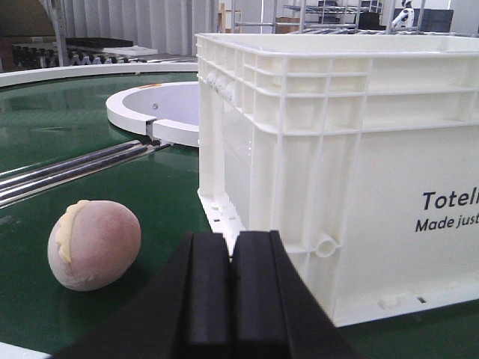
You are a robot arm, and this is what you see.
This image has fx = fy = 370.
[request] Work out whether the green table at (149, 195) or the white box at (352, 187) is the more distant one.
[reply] green table
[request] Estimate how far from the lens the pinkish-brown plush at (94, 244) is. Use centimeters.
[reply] 31.6
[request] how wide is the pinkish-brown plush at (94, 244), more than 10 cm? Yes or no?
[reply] No.
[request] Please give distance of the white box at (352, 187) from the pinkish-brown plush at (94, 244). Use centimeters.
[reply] 21.5
